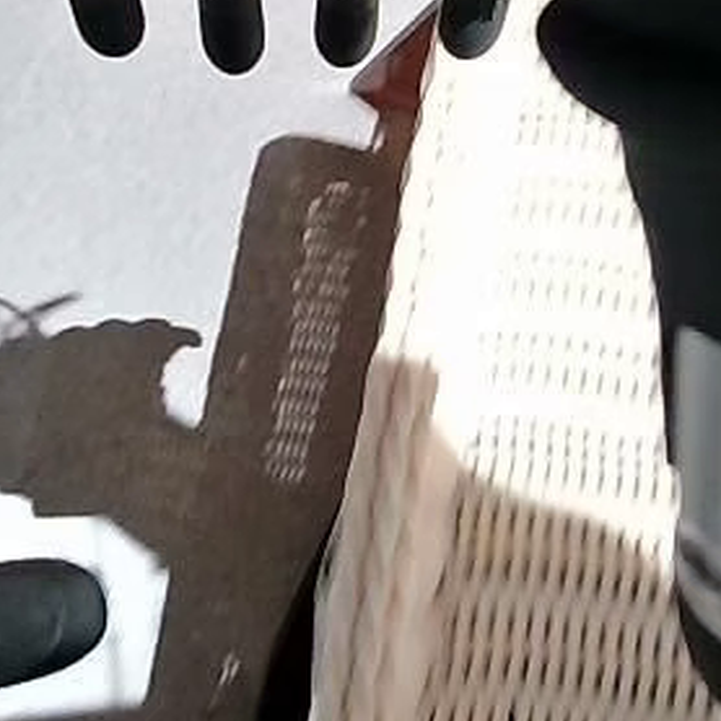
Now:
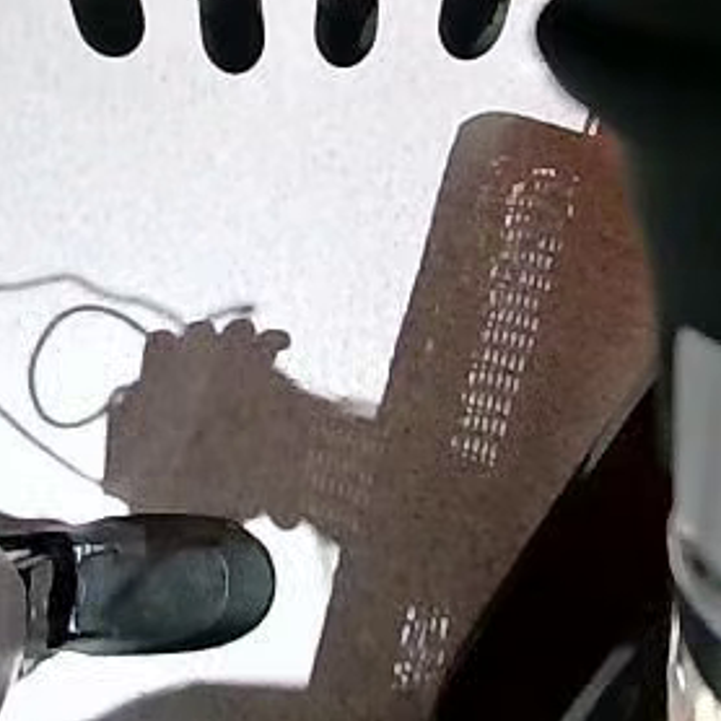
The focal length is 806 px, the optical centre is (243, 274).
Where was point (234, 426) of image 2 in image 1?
[61, 458]
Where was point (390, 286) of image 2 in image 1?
[201, 308]
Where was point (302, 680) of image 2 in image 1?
[141, 685]
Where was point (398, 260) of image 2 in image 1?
[207, 283]
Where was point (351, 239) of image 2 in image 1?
[162, 267]
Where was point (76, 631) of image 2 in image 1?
out of view
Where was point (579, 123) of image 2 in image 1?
[366, 139]
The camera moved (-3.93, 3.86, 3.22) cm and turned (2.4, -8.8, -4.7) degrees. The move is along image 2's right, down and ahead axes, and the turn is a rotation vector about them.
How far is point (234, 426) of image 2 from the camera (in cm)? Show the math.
Same point in image 1: (61, 458)
Lens distortion: small
With the camera's turn undone = (61, 458) rotated by (-2.4, 8.8, 4.7) degrees = (171, 479)
Disparity in x = 171 - 234 = -63 px
Pixels from centre = 171 - 243 = -72 px
Depth = (focal length * move right - pixels from centre * move ahead) / disparity = (806 * (-3.93) - (-72) * 3.22) / (-63) = (-3167.58 - (-231.84)) / (-63) = -2935.74 / (-63) = 46.6 cm
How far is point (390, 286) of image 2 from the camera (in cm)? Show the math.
Same point in image 1: (201, 308)
Lens distortion: small
With the camera's turn undone = (201, 308) rotated by (-2.4, 8.8, 4.7) degrees = (321, 344)
Disparity in x = 321 - 390 = -69 px
Pixels from centre = 321 - 243 = 78 px
Depth = (focal length * move right - pixels from centre * move ahead) / disparity = (806 * (-3.93) - 78 * 3.22) / (-69) = (-3167.58 - 251.16) / (-69) = -3418.74 / (-69) = 49.5 cm
